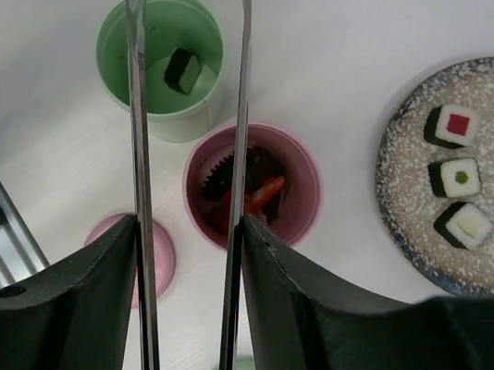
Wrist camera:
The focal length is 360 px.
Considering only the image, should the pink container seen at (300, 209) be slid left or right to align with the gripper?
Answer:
left
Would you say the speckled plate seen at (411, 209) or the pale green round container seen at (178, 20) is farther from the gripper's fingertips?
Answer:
speckled plate
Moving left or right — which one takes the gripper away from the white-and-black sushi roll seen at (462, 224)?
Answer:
left
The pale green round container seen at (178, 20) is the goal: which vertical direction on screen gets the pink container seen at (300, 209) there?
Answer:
up
